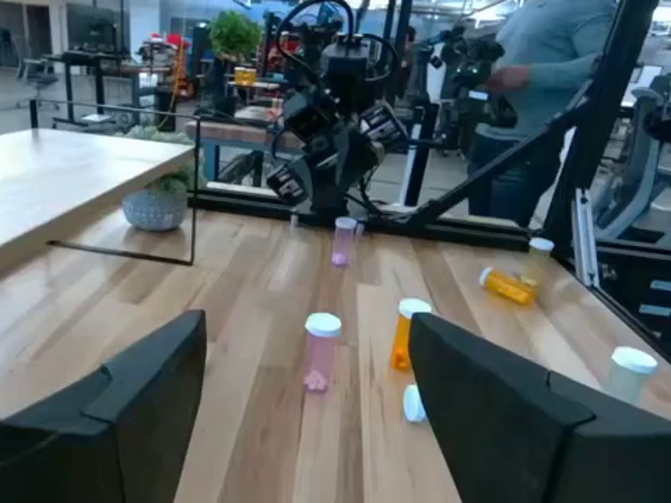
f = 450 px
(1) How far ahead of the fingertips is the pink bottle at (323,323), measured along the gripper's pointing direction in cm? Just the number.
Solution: 21.3
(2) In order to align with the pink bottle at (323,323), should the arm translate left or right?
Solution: right
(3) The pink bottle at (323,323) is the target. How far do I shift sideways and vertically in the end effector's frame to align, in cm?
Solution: 2.6 to the right and 11.2 down
